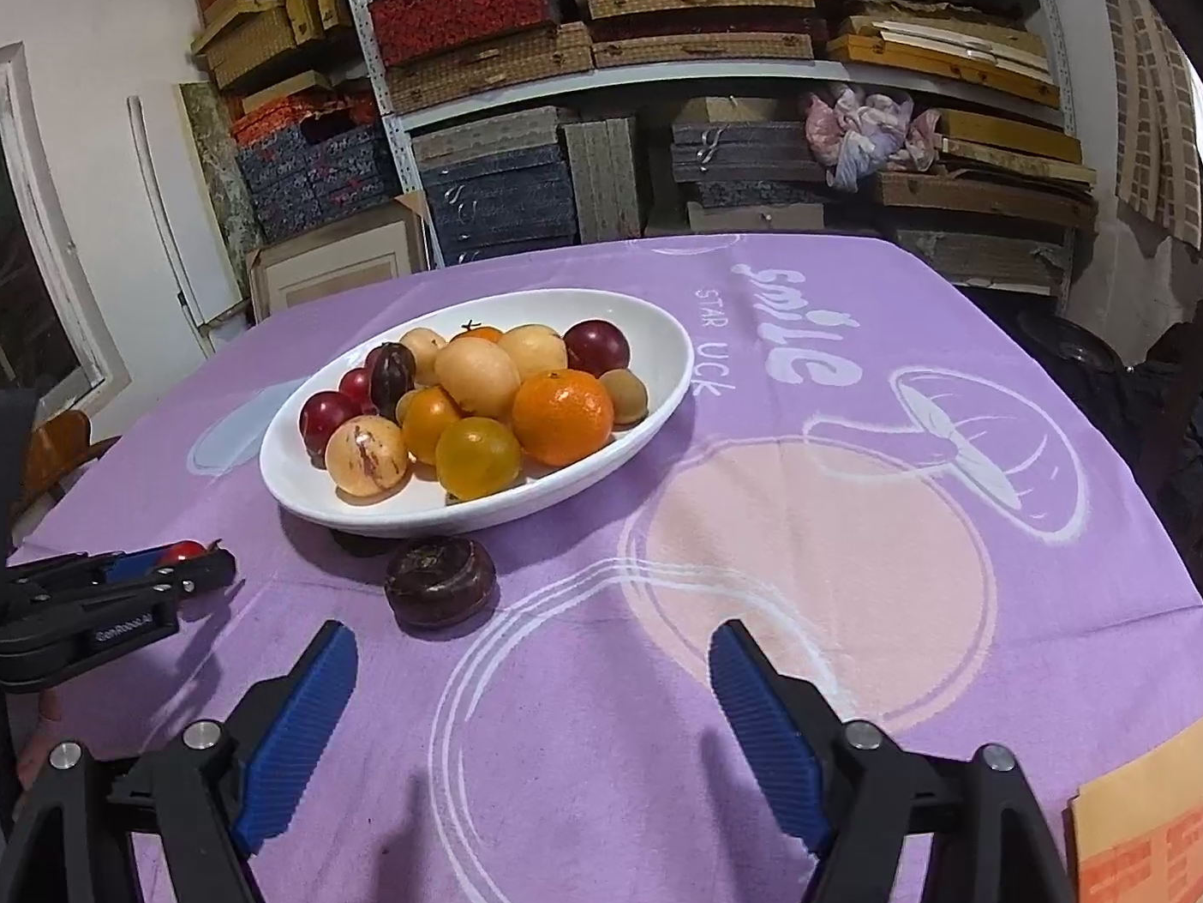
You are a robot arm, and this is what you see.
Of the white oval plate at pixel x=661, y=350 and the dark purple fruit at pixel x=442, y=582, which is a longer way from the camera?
It would be the white oval plate.
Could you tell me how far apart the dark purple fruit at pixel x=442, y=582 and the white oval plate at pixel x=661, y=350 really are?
The distance is about 19.1 centimeters.
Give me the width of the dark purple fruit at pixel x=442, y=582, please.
Close to 4.4 centimeters.
